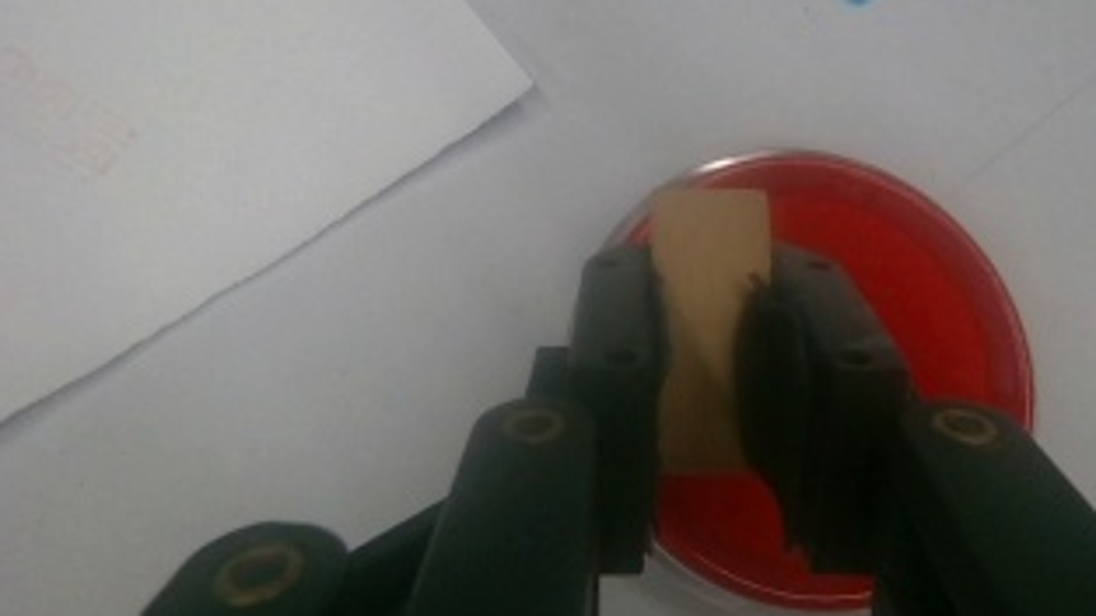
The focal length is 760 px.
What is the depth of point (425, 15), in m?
0.151
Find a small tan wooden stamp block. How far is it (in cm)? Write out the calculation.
Location: (709, 278)
Edge pixels: (709, 190), (709, 474)
Size in pixels = 474 - 190 = 284 px
Real size ~ 3.8 cm
Distance from the camera = focal length * real size / size in pixels = 760 * 3.8 / 284 = 10.2 cm
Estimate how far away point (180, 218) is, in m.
0.136
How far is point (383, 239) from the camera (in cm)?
13.9
